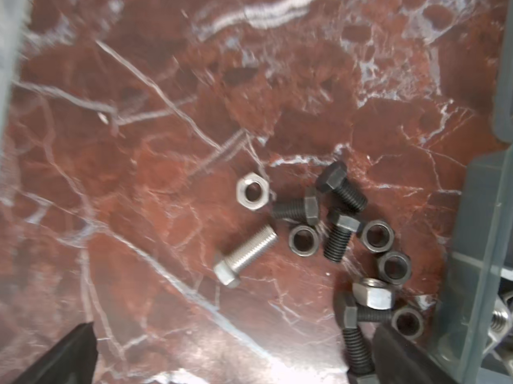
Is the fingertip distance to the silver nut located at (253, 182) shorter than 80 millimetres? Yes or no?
no

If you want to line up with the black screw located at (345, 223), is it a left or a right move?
right

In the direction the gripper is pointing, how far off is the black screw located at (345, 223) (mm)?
about 89 millimetres

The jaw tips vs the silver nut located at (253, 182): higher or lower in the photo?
lower

